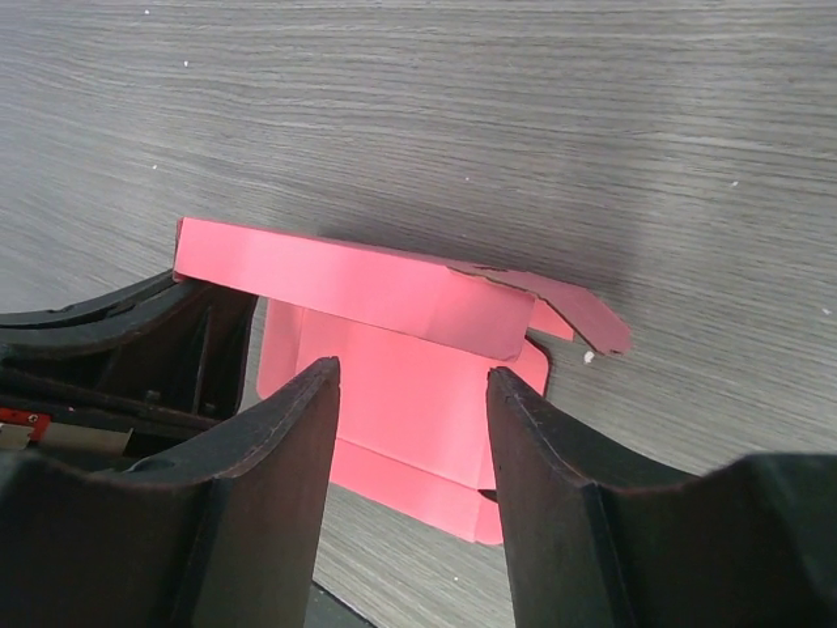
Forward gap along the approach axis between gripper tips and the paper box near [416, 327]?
Roughly 1.5 cm.
